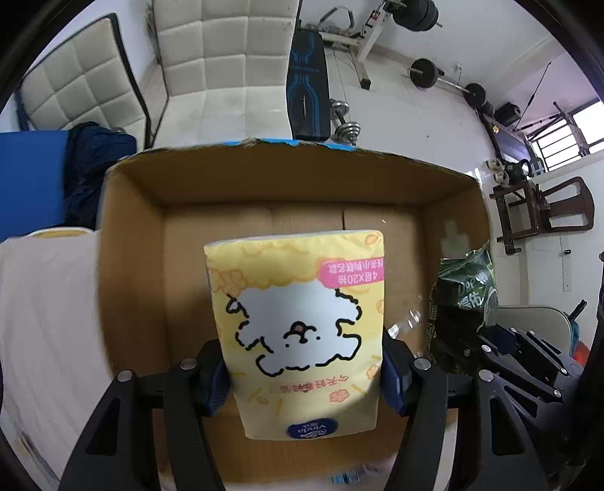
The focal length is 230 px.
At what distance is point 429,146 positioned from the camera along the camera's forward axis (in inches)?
50.98

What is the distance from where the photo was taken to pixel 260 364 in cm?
8.0

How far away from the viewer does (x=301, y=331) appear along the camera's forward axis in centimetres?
8.0

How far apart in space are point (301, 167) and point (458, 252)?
20.8cm

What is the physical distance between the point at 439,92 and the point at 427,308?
228.6cm

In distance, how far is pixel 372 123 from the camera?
3.965ft

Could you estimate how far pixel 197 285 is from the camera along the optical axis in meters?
0.217

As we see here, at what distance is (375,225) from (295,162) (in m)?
0.146

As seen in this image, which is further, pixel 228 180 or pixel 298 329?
pixel 228 180

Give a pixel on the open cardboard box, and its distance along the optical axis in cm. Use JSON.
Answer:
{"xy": [302, 181], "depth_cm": 19.7}

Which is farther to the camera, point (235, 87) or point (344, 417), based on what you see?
point (235, 87)

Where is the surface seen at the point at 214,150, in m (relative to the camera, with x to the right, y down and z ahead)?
(-0.059, -0.068, 0.132)

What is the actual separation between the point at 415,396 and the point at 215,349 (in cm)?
8.1

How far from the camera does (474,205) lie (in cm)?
20.1

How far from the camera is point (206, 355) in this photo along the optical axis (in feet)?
0.267

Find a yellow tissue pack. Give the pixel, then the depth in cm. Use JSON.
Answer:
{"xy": [298, 332], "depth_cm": 8.0}

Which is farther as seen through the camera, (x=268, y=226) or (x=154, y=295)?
(x=268, y=226)

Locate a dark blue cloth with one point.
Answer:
[91, 166]

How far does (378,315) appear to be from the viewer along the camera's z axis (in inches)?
3.27

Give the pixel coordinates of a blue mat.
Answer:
[30,181]

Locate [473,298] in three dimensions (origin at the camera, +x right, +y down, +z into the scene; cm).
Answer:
(10.8, 2.8, 11.4)
